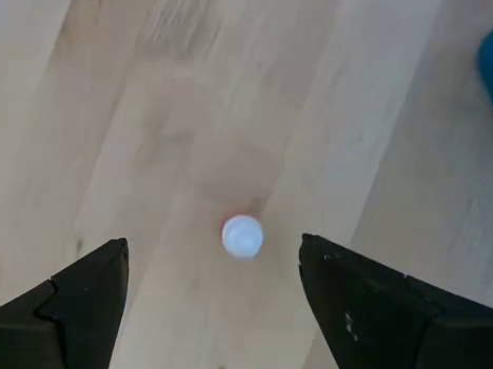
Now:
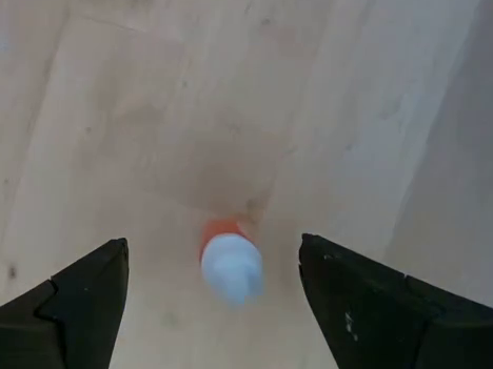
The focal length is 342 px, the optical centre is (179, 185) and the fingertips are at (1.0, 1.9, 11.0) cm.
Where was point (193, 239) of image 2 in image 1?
[213, 226]
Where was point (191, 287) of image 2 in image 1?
[210, 261]
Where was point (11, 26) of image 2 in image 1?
[92, 72]
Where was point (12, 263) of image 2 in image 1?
[79, 239]
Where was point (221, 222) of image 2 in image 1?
[235, 213]
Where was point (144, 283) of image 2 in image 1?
[175, 257]
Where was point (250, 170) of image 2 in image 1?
[256, 178]
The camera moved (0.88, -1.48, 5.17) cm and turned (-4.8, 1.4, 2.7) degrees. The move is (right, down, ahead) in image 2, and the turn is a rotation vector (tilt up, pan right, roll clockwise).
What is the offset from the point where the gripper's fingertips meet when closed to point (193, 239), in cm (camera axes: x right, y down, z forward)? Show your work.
Same point in image 1: (213, 226)
Lens distortion: small
Corrected for the turn = (213, 226) rotated by (4.8, -1.4, -2.7) degrees = (206, 196)
Disparity in y = 196 - 239 = -43 px
Pixels from centre = 196 - 185 = 11 px
Depth = (focal length * move down - pixels from centre * move ahead) / disparity = (342 * (-1.48) - 11 * 5.17) / (-43) = (-506.16 - 56.87) / (-43) = -563.03 / (-43) = 13.1 cm
Right of the camera = (x - centre x) * depth / focal length = (193 - 179) * 13.1 / 342 = 0.5 cm
Down from the camera = (y - centre y) * depth / focal length = (239 - 185) * 13.1 / 342 = 2.1 cm
From the fingertips = (right, down, depth) - fingertips = (0.5, 2.1, 13.1) - (1.0, 1.9, 11.0) = (-0.5, 0.2, 2.1) cm
Between the fingers? no
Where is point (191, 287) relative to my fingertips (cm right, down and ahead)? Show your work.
Same point in image 1: (210, 261)
Lens distortion: small
Corrected for the turn = (210, 261) rotated by (4.8, -1.4, -2.7) degrees = (204, 230)
Disparity in y = 230 - 287 = -57 px
Pixels from centre = 230 - 185 = 45 px
Depth = (focal length * move down - pixels from centre * move ahead) / disparity = (342 * (-1.48) - 45 * 5.17) / (-57) = (-506.16 - 232.65) / (-57) = -738.81 / (-57) = 13.0 cm
Right of the camera = (x - centre x) * depth / focal length = (191 - 179) * 13.0 / 342 = 0.5 cm
Down from the camera = (y - centre y) * depth / focal length = (287 - 185) * 13.0 / 342 = 3.9 cm
From the fingertips = (right, down, depth) - fingertips = (0.5, 3.9, 13.0) - (1.0, 1.9, 11.0) = (-0.5, 2.0, 2.0) cm
Between the fingers? no
